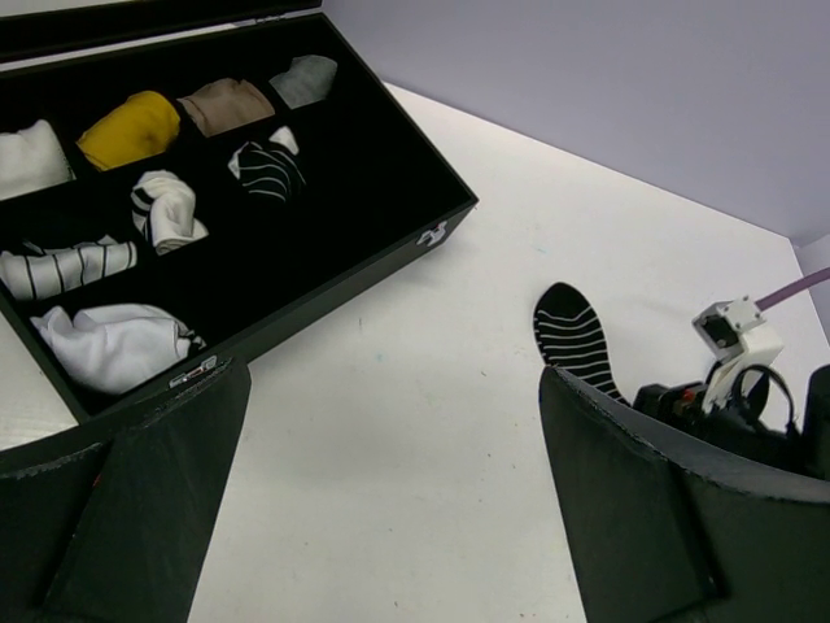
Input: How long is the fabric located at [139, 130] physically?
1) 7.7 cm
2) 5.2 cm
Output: 1)
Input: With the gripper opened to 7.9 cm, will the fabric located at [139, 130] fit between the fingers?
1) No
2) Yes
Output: 2)
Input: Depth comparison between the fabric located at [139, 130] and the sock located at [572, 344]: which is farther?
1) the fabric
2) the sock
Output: 2)
